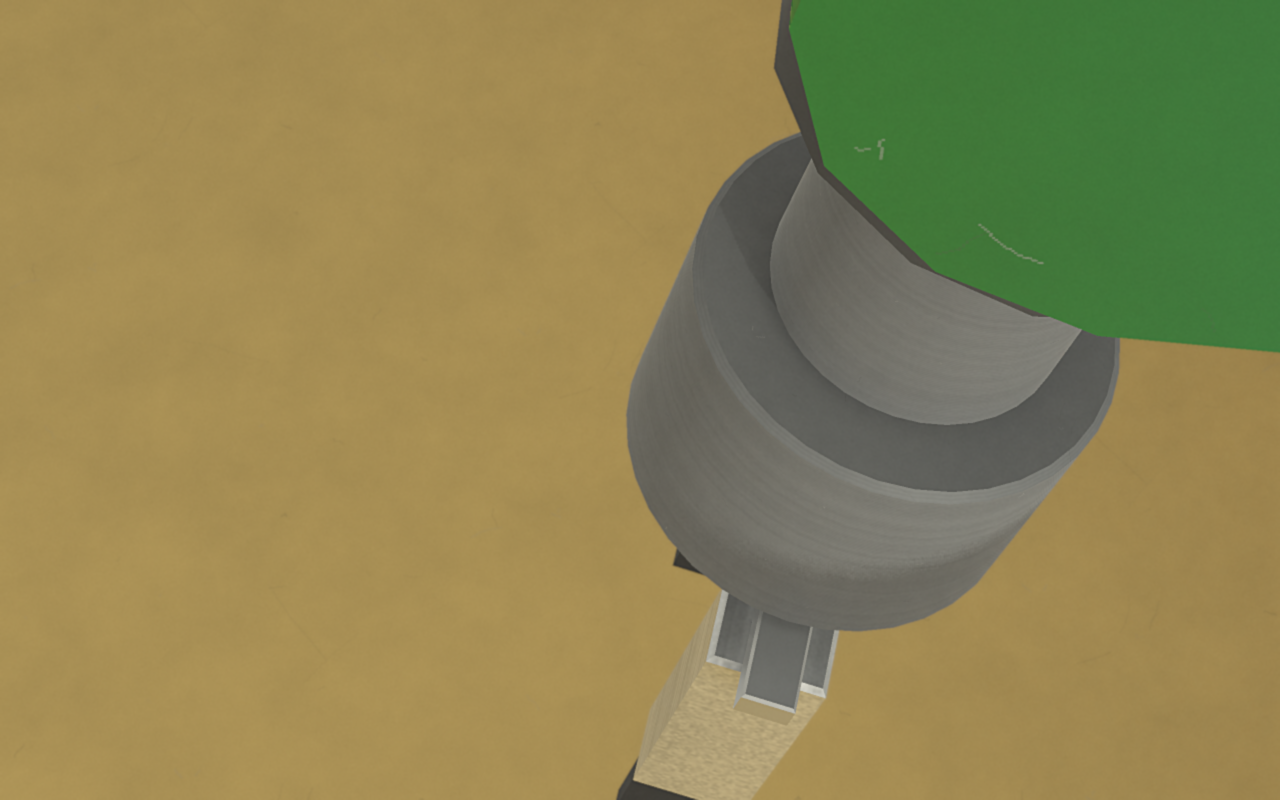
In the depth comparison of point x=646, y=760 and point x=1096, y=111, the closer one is point x=1096, y=111.
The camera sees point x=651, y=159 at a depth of 68.1 inches.
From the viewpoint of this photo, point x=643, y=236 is 66.6 inches away.
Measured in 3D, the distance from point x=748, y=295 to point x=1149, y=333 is 3.9 inches.
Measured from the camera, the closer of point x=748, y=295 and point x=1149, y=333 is point x=1149, y=333.
